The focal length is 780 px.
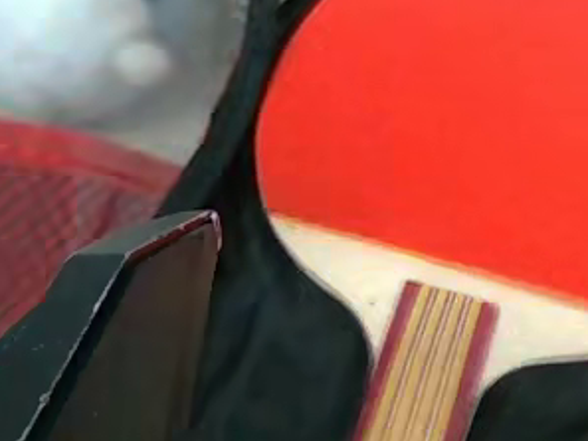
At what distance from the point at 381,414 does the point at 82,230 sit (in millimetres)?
93

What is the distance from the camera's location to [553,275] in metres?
0.208

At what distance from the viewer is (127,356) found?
0.074 metres

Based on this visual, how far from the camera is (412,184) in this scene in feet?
0.743

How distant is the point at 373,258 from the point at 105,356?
0.502 ft

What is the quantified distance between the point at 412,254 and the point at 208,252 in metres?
0.122

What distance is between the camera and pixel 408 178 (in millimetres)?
228

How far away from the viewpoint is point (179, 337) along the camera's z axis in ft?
0.294

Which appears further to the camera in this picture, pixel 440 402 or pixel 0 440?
pixel 440 402

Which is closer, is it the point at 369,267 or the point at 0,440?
the point at 0,440

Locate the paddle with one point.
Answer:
(513, 107)

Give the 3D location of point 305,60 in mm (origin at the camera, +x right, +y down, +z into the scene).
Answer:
(4, -51, 246)

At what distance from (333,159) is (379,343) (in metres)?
0.058

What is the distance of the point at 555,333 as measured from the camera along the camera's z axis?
20.1 centimetres

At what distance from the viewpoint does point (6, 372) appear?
0.067m

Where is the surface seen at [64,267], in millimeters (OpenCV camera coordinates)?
(-22, 4, 79)

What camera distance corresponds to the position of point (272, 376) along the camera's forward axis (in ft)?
0.690
